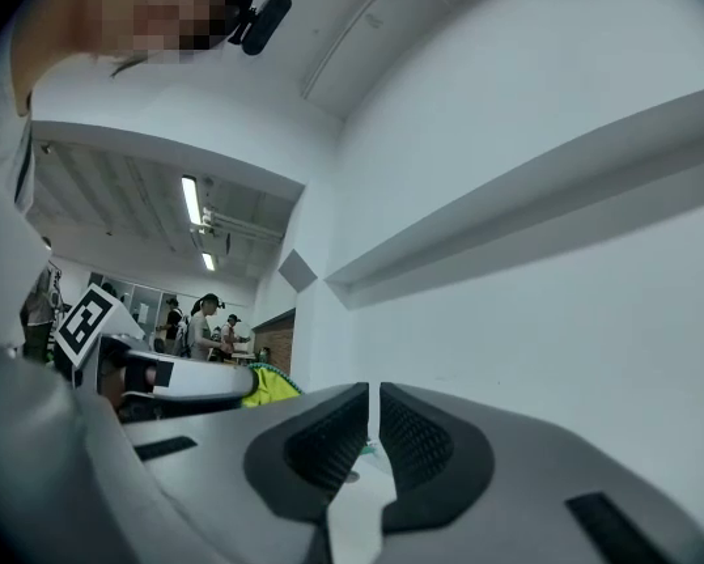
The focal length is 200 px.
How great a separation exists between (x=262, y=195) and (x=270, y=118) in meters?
1.811

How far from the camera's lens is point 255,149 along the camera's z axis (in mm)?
1130

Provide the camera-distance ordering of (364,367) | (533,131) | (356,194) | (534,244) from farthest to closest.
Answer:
(356,194), (364,367), (534,244), (533,131)

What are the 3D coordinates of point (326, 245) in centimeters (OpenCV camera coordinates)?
(-14.7, -20.8, 112.1)

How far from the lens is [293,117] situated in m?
1.348

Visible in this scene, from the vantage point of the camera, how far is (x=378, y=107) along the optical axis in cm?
100.2

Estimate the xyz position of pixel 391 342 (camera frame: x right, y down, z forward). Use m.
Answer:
(0.153, 0.235, 0.740)

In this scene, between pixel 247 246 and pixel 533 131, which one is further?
pixel 247 246

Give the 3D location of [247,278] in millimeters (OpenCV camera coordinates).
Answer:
(-3140, -119, 5699)

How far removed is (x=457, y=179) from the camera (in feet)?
1.392

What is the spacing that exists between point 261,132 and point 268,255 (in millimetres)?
3622

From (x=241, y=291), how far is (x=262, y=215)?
3212 mm

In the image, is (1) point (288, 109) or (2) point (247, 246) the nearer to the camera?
(1) point (288, 109)

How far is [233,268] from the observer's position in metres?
5.333

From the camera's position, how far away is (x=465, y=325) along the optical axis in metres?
0.495

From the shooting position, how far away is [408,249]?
687mm

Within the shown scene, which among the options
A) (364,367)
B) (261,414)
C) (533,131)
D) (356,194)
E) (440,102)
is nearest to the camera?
(261,414)

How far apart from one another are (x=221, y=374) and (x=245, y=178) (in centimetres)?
147.5

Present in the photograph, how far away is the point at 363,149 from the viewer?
1019mm

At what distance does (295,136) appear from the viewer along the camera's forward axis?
1319 mm

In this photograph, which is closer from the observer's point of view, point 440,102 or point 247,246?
point 440,102

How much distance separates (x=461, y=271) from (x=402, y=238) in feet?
0.698

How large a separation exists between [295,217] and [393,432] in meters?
1.350
